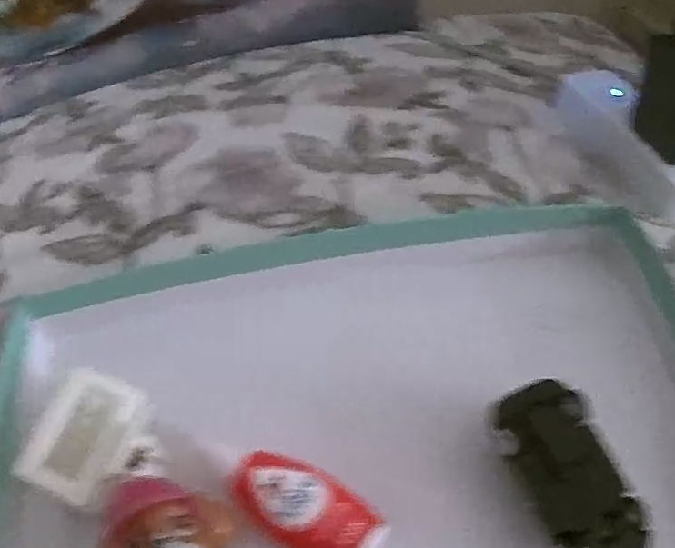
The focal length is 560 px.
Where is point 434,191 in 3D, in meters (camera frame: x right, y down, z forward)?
(0.053, -0.046, 0.301)

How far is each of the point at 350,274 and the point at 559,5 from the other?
17.38 inches

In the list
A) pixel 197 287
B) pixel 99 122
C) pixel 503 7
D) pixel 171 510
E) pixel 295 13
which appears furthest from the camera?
pixel 503 7

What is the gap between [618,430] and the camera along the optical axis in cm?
20.1

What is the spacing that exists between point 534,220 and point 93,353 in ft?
0.698

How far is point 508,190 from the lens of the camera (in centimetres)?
29.9

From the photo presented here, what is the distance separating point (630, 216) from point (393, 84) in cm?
19.8

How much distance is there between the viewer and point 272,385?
8.79 inches

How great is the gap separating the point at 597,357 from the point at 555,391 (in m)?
0.052

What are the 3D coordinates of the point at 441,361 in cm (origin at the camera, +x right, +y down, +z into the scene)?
(4.3, 3.5, 22.6)

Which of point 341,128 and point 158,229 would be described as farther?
point 341,128

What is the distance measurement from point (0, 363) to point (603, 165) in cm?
34.2

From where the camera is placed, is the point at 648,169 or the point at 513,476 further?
the point at 648,169

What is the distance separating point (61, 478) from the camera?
17.4 cm

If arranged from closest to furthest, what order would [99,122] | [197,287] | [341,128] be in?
[197,287], [341,128], [99,122]

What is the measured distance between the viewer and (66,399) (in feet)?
0.632

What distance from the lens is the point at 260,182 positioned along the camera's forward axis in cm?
31.5

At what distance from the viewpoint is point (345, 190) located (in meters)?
0.304

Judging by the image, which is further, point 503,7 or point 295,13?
point 503,7

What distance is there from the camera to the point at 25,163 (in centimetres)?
37.0

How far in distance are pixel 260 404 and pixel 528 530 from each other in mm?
115

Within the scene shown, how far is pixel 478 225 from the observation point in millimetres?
247

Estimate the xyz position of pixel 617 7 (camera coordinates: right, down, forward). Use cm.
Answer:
(30.2, -30.3, 50.2)
